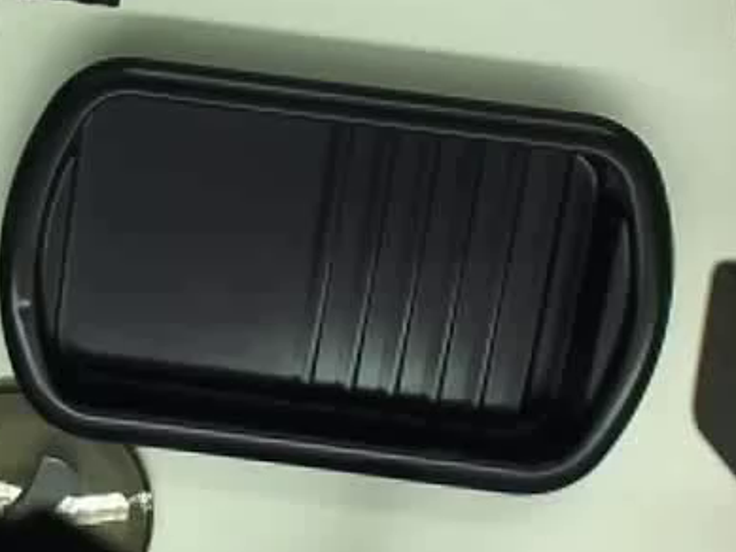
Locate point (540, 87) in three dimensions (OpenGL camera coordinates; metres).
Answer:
(0.066, 0.075, -0.569)

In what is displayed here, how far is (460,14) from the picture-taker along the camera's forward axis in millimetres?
555

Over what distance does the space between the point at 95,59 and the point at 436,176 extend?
142 mm

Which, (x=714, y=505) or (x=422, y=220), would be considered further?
(x=714, y=505)

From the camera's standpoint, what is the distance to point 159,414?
555mm

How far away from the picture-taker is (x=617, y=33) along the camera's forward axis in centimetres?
56.8

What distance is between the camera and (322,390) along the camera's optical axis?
585mm

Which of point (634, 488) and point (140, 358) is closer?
point (140, 358)

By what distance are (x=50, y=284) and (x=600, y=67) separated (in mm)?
232

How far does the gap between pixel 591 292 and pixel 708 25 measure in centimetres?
11.3

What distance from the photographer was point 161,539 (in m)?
0.604

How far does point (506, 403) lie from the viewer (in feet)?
1.973

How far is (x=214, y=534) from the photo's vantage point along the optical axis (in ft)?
1.991

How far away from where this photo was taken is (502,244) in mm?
579

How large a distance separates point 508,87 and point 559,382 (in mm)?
122

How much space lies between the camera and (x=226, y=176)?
551 millimetres

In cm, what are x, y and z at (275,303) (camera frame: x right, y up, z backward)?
(-3.8, -1.1, -57.1)

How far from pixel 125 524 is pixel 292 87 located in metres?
0.203

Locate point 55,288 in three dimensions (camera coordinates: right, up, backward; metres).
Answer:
(-0.124, -0.006, -0.550)

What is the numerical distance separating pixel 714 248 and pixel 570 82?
9.1cm
